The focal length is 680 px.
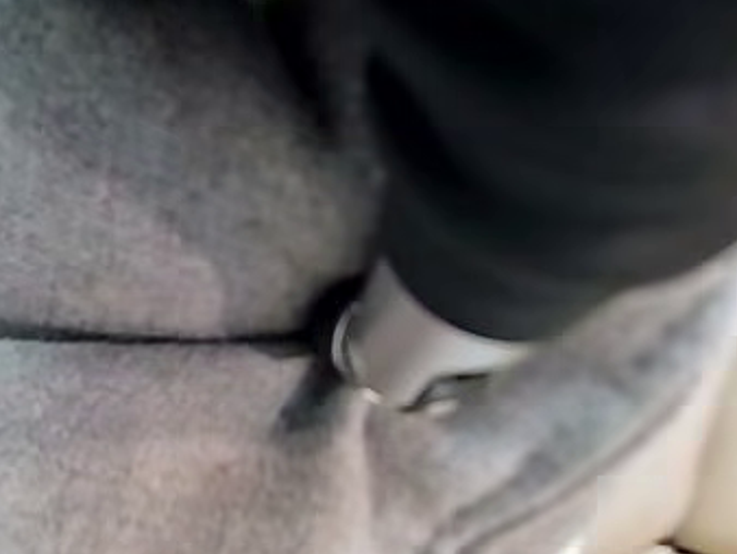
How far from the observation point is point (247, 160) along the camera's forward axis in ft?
0.29

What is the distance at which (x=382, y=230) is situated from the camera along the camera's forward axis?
0.09 metres

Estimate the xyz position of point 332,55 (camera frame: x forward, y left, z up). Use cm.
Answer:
(8.9, 0.5, 2.9)

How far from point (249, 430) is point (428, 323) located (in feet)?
0.10

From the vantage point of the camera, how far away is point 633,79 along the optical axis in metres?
0.06

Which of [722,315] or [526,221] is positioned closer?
[526,221]

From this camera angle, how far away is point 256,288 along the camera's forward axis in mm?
93

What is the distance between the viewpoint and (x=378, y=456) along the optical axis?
109mm

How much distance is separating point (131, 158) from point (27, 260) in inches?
0.70

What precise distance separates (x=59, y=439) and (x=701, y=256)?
7.9 centimetres

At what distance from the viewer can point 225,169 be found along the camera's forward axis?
3.47 inches

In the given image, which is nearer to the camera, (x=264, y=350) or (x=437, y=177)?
(x=437, y=177)

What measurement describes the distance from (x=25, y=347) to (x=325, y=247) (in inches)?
1.60

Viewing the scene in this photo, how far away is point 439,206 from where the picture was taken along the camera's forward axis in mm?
76

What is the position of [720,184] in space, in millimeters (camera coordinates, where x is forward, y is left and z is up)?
(66, -33, 9)

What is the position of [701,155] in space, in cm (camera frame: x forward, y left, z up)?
(6.3, -2.9, 1.1)

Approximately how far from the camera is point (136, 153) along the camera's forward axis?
0.09 metres

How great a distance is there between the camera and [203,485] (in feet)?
0.31

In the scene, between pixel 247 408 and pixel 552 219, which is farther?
pixel 247 408

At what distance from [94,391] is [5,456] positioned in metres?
0.01
